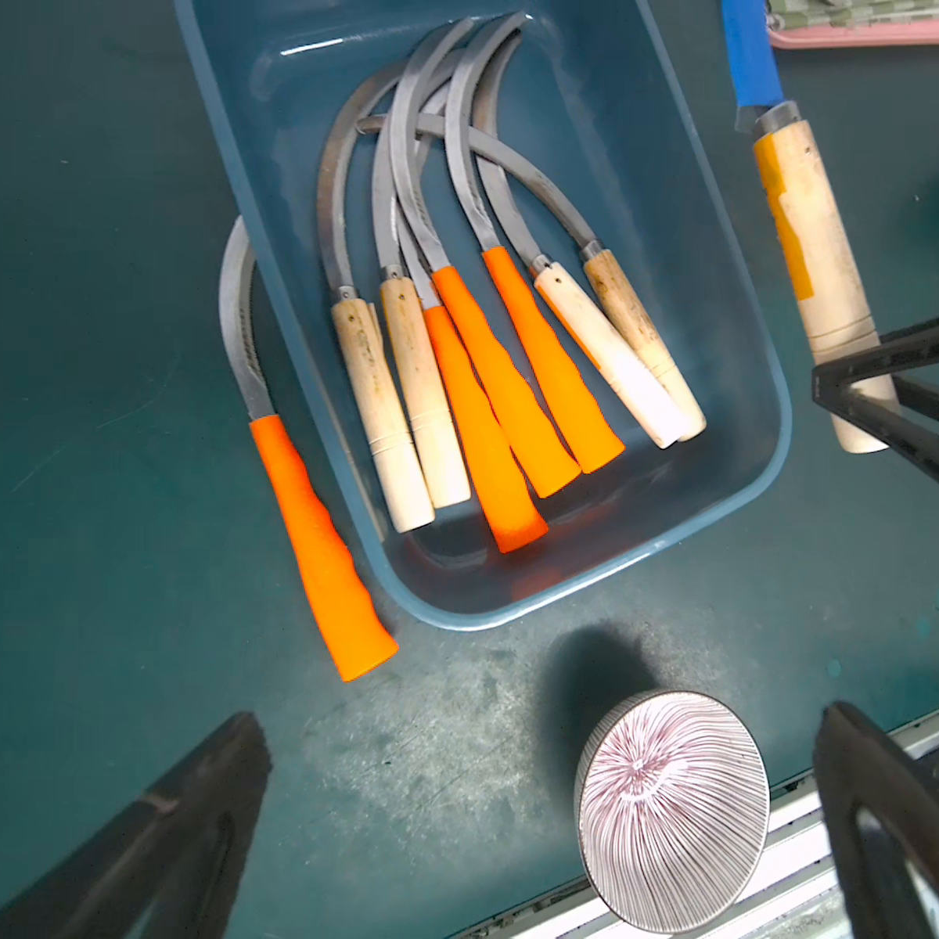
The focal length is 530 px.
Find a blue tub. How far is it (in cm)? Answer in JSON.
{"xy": [594, 106], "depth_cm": 35.1}
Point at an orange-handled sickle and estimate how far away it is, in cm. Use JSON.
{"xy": [359, 643], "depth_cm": 28.7}
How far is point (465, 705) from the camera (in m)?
0.315
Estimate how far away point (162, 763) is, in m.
0.276
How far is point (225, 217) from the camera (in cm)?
30.8
